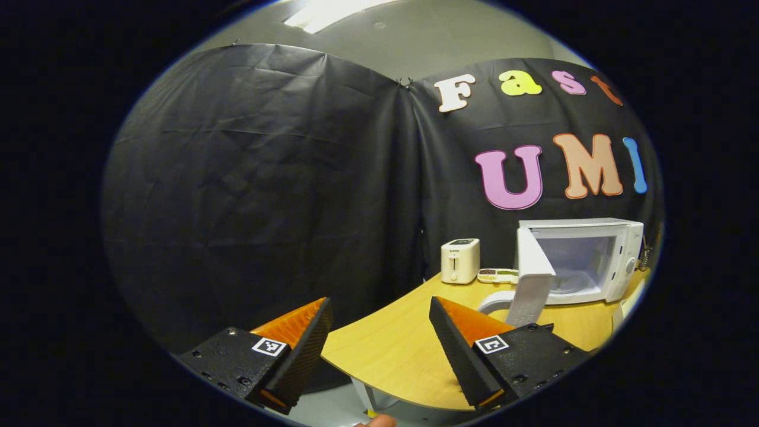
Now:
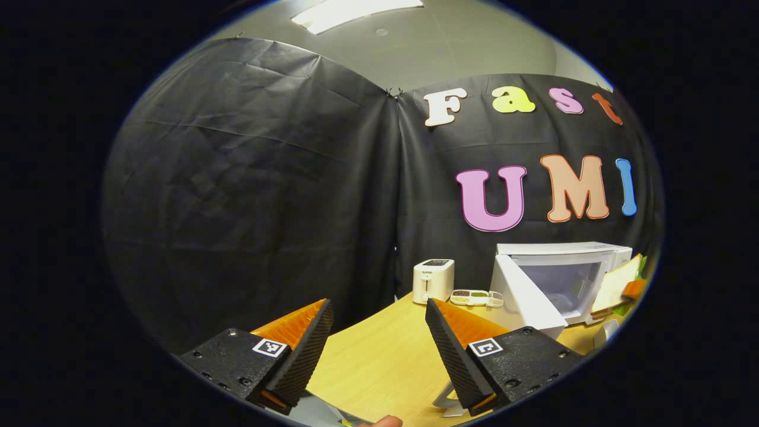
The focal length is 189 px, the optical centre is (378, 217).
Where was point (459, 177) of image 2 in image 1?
[478, 158]
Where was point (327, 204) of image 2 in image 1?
[355, 192]
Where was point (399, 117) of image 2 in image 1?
[413, 105]
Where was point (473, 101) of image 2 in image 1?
[482, 86]
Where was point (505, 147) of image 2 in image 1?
[518, 128]
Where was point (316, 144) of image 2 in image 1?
[339, 137]
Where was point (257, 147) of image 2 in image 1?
[282, 145]
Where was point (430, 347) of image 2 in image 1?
hidden
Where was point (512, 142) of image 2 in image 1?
[523, 122]
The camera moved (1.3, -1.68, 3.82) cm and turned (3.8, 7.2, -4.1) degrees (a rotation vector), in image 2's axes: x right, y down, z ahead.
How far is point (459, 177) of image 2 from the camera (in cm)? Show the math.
Match in image 1: (478, 158)
Lens distortion: too large to triangulate
Depth by eye ~ 78.1 cm
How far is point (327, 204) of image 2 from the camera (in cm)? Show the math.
Match in image 1: (355, 192)
Lens distortion: small
Without the rotation = (355, 192) rotated by (-3.8, -7.2, 4.1) degrees = (332, 202)
Disparity in x = 332 - 327 = 5 px, too small to triangulate
Depth by eye ~ 63.1 cm
